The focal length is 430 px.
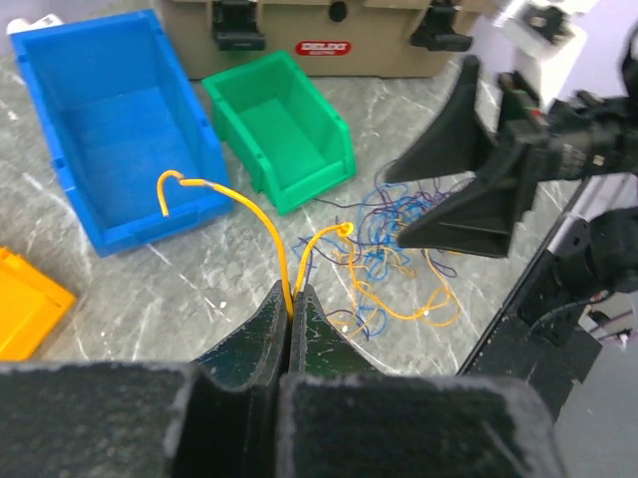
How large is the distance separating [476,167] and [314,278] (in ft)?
0.757

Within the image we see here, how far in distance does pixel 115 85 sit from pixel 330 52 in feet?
0.943

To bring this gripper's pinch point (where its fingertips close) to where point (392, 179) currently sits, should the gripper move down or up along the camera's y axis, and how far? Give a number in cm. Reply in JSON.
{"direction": "up", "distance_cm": 7.2}

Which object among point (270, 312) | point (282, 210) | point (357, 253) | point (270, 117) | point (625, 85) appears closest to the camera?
point (270, 312)

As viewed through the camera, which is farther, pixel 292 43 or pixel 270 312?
pixel 292 43

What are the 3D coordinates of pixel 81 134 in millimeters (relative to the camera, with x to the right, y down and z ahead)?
(-296, -130, 530)

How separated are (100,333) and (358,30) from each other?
1.582ft

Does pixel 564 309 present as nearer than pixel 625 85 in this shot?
No

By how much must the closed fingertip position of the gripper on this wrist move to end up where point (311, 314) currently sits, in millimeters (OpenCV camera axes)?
(6, 1, -38)

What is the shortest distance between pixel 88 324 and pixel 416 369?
366 mm

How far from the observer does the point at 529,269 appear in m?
0.598

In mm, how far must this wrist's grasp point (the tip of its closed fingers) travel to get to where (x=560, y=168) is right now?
233

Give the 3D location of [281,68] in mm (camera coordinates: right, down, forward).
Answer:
(-48, -222, 558)

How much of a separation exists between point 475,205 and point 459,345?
281mm

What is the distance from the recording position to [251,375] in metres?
0.074

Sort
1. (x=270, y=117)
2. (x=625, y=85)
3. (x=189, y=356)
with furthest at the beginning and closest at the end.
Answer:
(x=270, y=117)
(x=189, y=356)
(x=625, y=85)

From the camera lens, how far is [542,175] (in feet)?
0.951

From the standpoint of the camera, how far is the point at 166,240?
0.503m

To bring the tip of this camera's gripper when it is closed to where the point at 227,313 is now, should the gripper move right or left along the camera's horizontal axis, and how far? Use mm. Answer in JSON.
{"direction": "left", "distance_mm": 95}

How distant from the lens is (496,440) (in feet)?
0.101

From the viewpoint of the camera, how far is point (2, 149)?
0.507 metres

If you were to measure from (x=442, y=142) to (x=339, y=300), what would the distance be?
0.755 feet

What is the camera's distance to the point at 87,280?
1.533 ft

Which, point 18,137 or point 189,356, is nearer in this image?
point 189,356

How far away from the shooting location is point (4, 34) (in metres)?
0.549

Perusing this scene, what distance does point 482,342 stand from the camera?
1.774 feet

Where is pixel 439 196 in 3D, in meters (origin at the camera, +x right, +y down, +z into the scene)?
(0.169, -0.059, 0.606)
